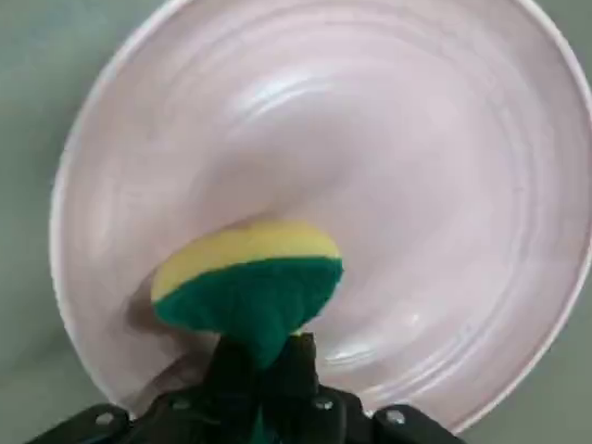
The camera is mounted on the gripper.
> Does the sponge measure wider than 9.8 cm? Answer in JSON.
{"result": false}
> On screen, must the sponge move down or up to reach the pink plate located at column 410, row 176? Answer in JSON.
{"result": "up"}
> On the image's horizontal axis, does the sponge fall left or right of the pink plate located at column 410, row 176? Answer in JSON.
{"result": "left"}
